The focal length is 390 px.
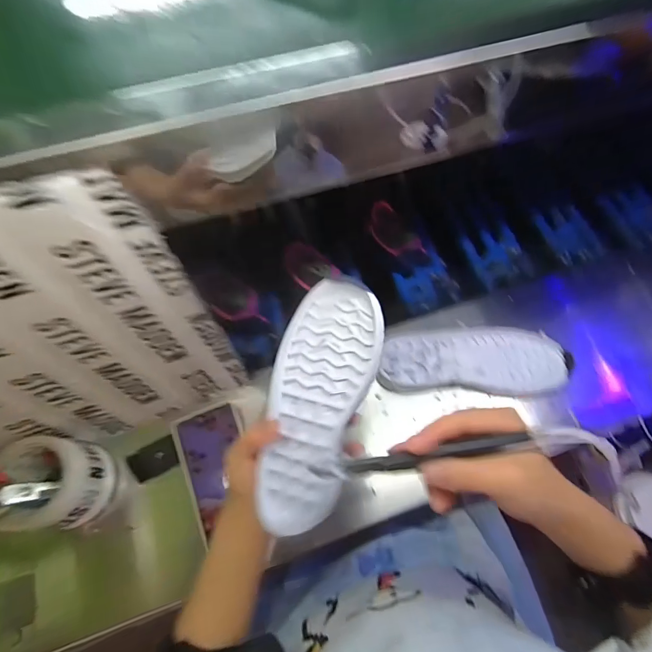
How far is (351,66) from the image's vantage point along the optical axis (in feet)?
0.952

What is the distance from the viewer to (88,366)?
0.442m

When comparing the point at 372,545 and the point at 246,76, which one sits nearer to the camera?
the point at 246,76

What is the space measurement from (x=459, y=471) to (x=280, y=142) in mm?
349

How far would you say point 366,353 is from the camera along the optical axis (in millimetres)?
323

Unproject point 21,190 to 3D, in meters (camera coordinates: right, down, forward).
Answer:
(-0.194, -0.086, 0.292)

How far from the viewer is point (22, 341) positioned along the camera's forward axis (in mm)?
387

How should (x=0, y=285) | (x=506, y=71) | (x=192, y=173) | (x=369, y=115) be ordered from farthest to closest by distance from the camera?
(x=369, y=115), (x=506, y=71), (x=192, y=173), (x=0, y=285)

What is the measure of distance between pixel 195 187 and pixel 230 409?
0.910 feet

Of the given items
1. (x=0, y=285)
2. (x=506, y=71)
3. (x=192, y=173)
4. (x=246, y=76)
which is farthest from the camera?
(x=506, y=71)

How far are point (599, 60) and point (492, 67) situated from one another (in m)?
0.300

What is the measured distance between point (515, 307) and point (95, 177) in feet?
1.801

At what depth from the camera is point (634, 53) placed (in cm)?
82.5

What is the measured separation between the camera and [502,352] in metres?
0.536

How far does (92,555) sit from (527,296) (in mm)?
832

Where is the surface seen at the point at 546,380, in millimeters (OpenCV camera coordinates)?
(310, 77, 511)

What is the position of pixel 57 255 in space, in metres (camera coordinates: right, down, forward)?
(-0.199, -0.051, 0.333)

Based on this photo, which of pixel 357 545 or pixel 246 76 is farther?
pixel 357 545

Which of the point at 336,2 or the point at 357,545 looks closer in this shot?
the point at 336,2

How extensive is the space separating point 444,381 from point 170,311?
13.45 inches

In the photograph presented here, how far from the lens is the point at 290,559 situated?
580 mm

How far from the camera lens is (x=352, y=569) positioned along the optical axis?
0.518 m

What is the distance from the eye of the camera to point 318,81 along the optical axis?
0.289m
